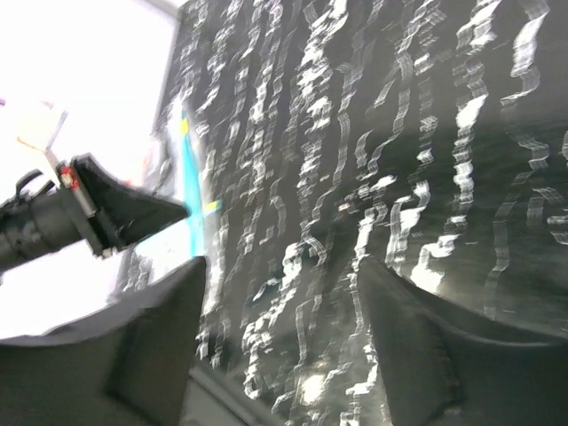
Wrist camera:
Q: Estimate how far from the lens point (498, 298) is. No need to be exact.
A: ~11 in
Q: Compute the norm of the vector from point (315, 182) to point (498, 298). No need to be exact.
A: ~9 in
Q: From the camera's point of view, is point (457, 223) more than 20 in away? True or false?
A: false
Q: camera to point (116, 258) distance pls
No need to be exact.
A: ~34 in
